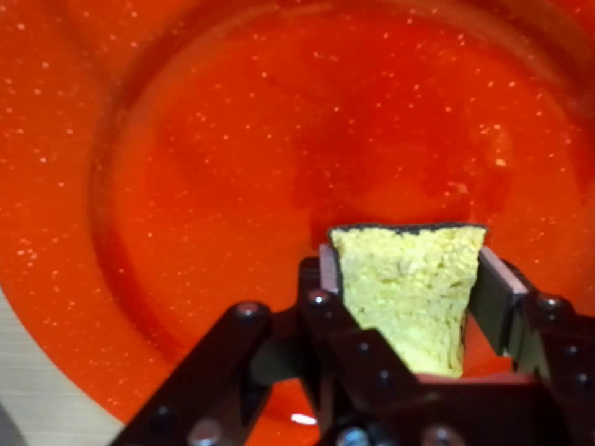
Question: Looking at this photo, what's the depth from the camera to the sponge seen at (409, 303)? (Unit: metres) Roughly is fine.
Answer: 0.15 m

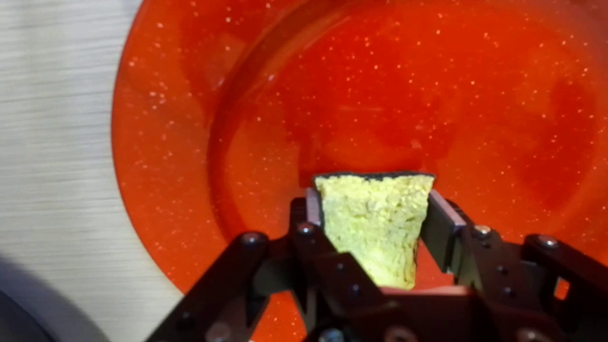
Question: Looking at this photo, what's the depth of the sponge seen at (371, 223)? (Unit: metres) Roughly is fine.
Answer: 0.15 m

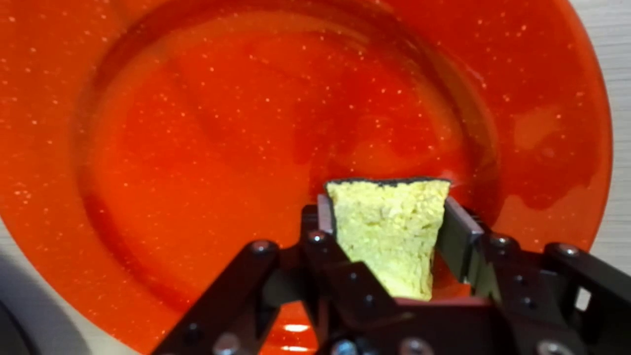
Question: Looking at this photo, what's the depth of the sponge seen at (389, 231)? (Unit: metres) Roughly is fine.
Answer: 0.15 m

